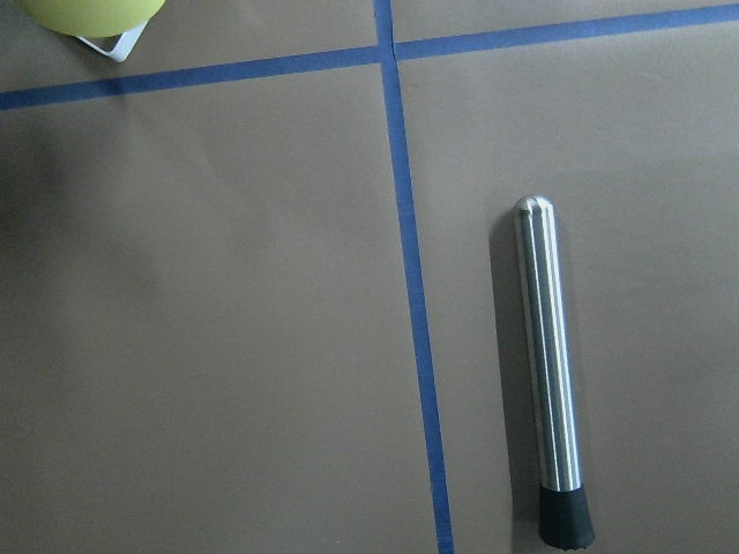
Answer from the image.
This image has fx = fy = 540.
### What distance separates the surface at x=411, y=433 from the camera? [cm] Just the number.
33.3

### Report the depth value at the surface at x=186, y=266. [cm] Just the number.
32.0

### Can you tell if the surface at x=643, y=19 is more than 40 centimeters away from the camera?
No.

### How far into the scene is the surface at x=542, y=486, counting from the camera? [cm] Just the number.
32.7

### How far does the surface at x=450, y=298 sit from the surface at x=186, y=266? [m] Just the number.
0.160

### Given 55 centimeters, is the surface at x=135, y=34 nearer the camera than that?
Yes.

